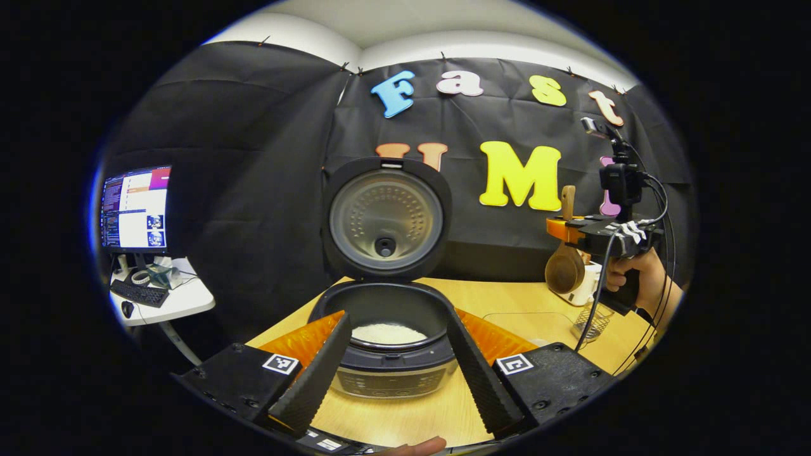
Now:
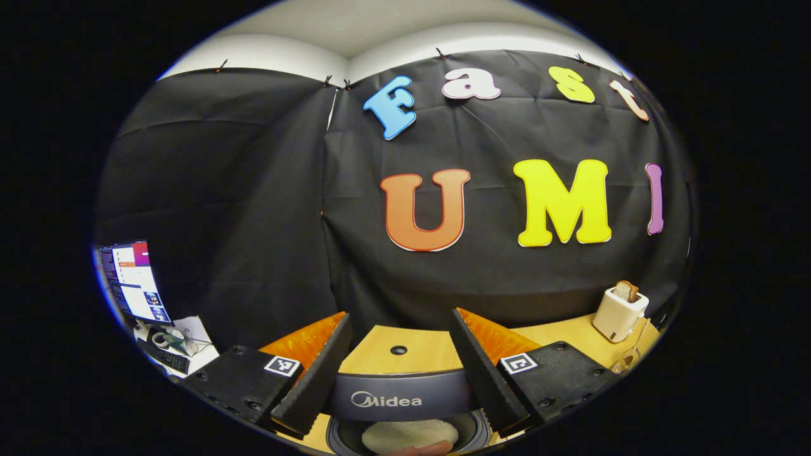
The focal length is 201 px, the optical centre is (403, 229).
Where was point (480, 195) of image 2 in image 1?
[453, 163]
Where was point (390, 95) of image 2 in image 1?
[395, 84]
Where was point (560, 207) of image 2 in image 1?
[515, 178]
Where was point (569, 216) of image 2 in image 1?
[522, 186]
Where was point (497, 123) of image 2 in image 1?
[474, 113]
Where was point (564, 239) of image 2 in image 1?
[518, 203]
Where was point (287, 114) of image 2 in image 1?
[308, 87]
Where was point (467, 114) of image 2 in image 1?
[452, 105]
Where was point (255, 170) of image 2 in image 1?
[274, 127]
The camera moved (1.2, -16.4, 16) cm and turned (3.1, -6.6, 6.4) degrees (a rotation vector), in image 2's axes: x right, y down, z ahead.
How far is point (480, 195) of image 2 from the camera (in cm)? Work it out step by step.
Same point in image 1: (453, 163)
Lens distortion: too large to triangulate
Depth ≈ 57.1 cm
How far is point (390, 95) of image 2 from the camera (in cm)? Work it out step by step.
Same point in image 1: (395, 84)
Lens distortion: too large to triangulate
Depth ≈ 70.0 cm
